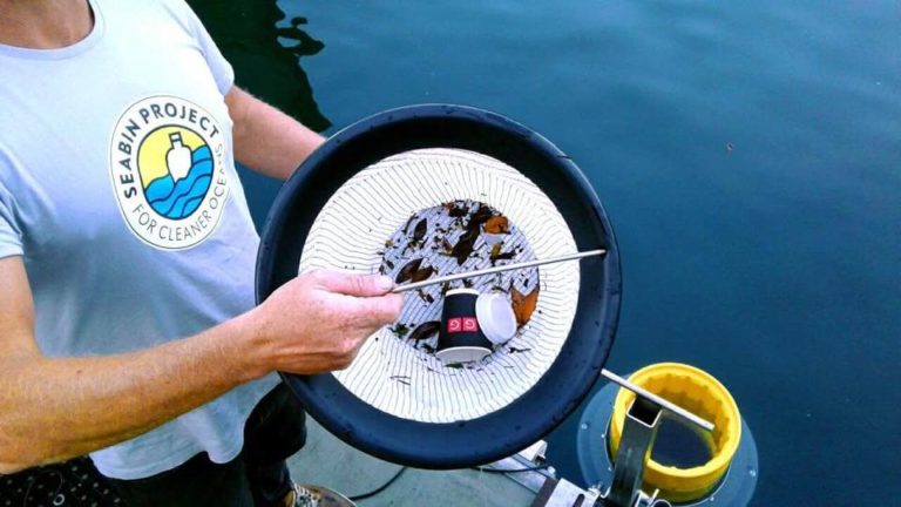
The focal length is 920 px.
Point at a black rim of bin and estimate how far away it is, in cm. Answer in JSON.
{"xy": [587, 316], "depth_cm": 116.0}
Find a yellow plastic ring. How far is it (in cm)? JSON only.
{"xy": [697, 403], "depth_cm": 216.6}
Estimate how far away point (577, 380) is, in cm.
113.5
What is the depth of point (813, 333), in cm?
267.1
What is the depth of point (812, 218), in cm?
289.4
